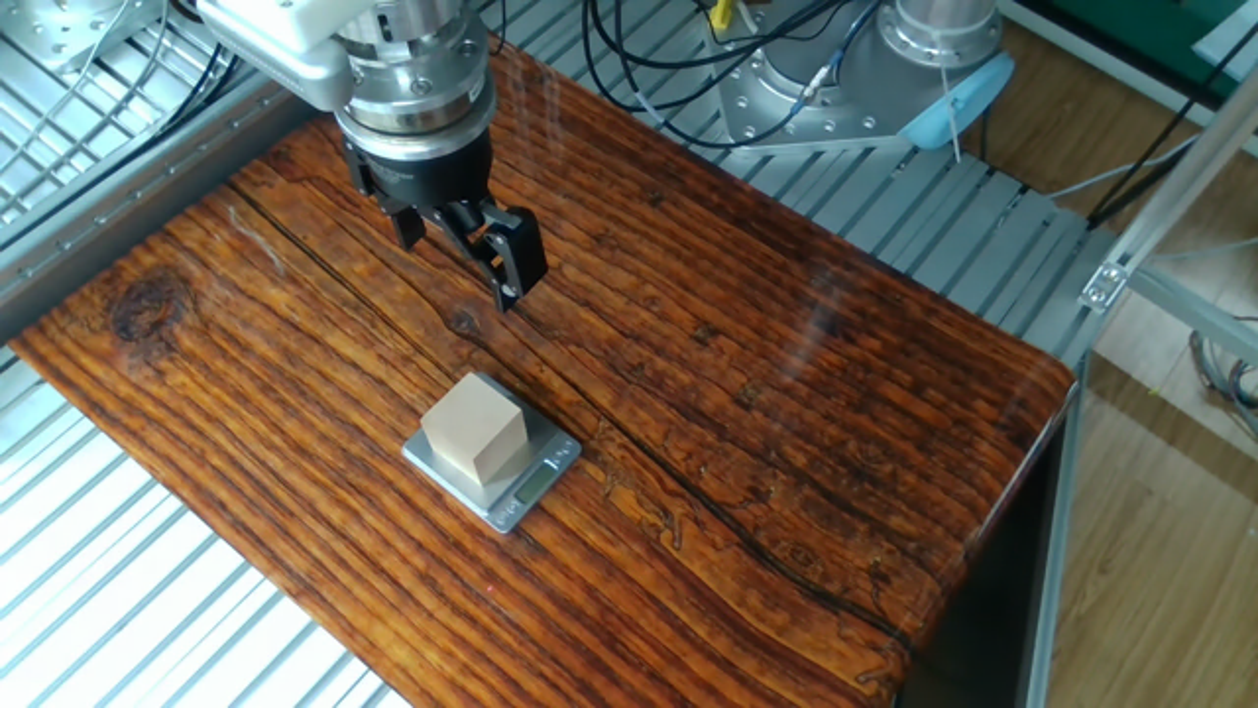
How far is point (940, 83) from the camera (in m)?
0.845
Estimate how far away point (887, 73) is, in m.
0.870
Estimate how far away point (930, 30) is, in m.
0.805
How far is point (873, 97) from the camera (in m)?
0.907
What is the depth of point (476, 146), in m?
0.517
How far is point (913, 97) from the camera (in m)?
0.868
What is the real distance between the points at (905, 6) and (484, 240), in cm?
47.3
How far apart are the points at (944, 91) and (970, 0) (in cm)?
9.9
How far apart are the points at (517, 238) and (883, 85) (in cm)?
50.1
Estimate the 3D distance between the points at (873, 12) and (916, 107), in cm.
10.4
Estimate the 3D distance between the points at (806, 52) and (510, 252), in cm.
54.1
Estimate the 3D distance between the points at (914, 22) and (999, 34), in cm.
8.7
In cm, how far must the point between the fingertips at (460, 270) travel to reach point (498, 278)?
7.3
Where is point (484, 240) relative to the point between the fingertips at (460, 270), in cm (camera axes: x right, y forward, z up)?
2.8, -6.8, 1.3
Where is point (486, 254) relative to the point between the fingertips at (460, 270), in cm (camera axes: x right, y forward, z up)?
2.9, -6.9, 0.4
